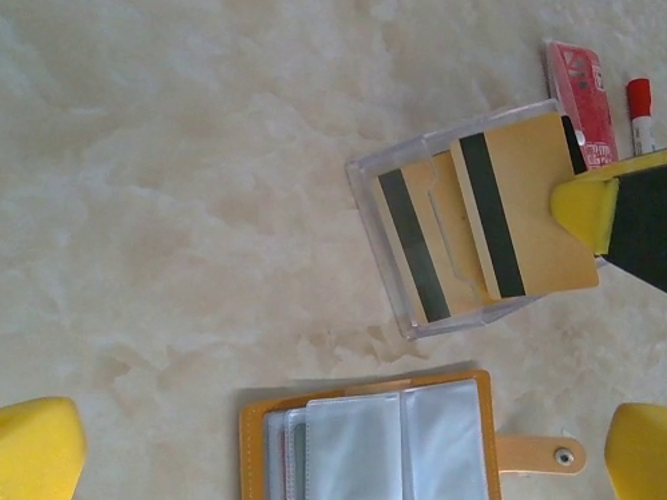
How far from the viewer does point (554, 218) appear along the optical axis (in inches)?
9.74

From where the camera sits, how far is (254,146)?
0.864 feet

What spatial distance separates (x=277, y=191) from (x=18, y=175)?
113 millimetres

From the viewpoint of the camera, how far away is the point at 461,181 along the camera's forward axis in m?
0.261

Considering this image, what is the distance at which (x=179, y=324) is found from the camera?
0.758ft

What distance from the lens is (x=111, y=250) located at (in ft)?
0.722

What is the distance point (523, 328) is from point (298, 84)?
8.49 inches

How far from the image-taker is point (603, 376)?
0.394 metres

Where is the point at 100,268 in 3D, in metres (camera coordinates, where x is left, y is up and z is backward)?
(0.096, -0.007, -0.217)

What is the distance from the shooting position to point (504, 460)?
321mm

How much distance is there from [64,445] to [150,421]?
137mm

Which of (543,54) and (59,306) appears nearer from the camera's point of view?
(59,306)

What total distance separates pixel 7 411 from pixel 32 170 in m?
0.151

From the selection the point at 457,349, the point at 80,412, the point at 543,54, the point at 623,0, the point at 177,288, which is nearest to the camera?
the point at 80,412

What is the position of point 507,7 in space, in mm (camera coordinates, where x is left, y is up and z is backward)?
(-135, 189, -400)

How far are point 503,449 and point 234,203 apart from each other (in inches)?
8.69

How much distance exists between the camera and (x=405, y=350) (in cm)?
29.6

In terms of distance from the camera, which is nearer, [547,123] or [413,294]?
[547,123]

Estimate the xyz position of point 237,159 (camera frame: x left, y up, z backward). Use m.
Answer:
(0.047, 0.044, -0.257)

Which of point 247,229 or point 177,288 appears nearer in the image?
point 177,288

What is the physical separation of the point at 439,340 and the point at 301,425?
0.107 meters

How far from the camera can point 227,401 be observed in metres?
0.237

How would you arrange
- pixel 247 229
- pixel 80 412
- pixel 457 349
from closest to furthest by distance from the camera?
pixel 80 412, pixel 247 229, pixel 457 349
